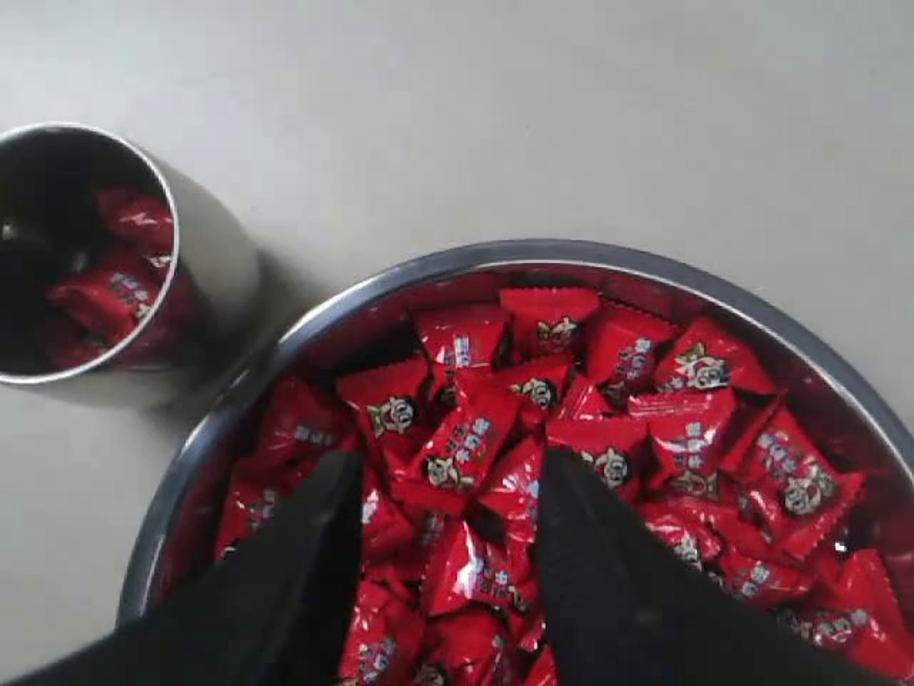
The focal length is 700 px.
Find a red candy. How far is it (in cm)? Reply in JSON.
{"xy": [550, 315], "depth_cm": 21.0}
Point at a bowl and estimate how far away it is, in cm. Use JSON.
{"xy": [360, 329], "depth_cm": 21.4}
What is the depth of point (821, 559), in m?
0.204
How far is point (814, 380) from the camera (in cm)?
19.9
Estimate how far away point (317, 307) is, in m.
0.207
